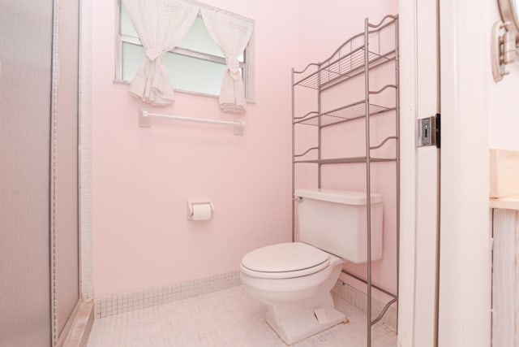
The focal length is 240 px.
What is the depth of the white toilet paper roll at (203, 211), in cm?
147.2
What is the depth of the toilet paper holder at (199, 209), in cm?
151.4
